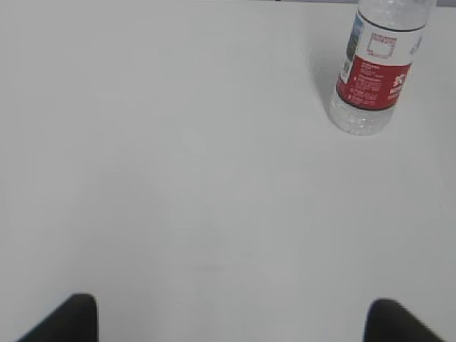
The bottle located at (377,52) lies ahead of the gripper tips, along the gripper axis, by 35.8 cm.
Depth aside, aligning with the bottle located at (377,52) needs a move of 12.5 cm right and 1.6 cm up.
